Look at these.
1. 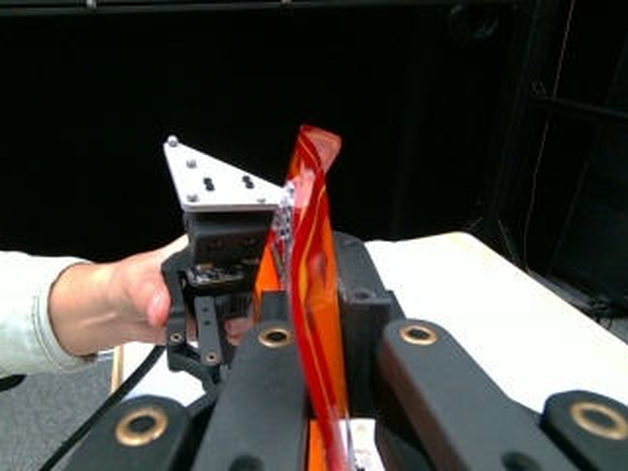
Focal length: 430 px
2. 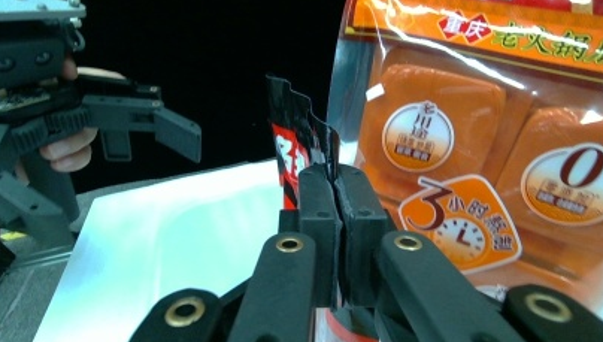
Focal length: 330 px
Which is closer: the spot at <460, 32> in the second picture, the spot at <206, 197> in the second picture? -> the spot at <460, 32> in the second picture
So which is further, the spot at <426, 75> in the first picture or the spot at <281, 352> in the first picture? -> the spot at <426, 75> in the first picture
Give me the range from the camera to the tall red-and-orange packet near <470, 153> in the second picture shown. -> 0.158 m
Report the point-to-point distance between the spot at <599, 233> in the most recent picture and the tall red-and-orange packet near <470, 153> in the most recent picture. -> 0.062 m
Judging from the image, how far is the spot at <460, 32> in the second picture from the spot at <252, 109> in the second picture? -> 0.925 m
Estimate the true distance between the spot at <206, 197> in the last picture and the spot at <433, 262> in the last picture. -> 0.308 m
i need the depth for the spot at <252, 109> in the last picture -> 1.034 m
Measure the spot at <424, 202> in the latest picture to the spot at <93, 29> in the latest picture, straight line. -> 0.920 m
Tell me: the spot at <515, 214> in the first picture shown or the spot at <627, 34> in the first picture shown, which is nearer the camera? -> the spot at <627, 34> in the first picture shown
